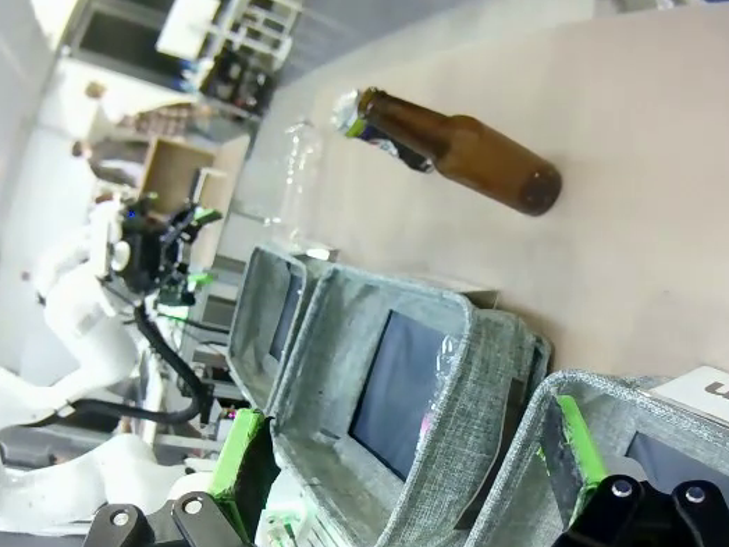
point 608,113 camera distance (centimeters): 39.5
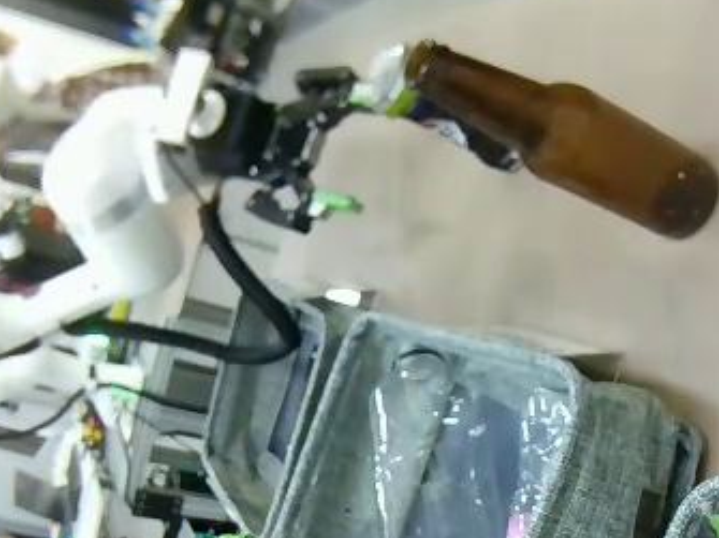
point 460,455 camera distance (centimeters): 56.1
